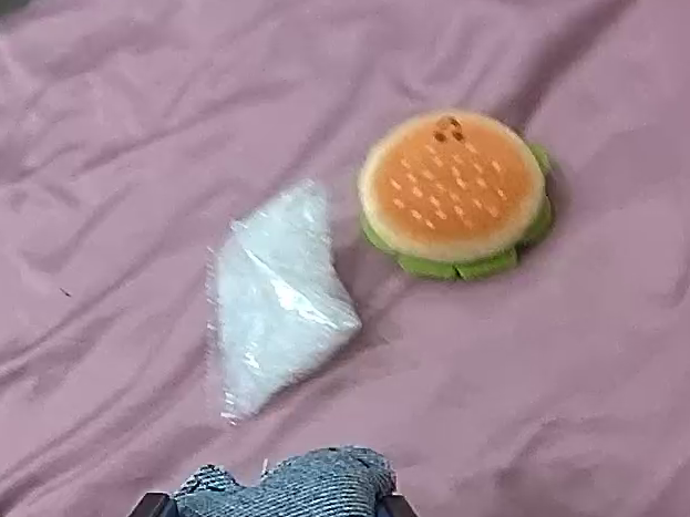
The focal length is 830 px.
Toward which side of the image, left or right, must the small burger toy move to be horizontally centred?
[1] left
[2] right
[1]
The small burger toy wider than 10 centimeters?
[1] Yes
[2] No
[2]
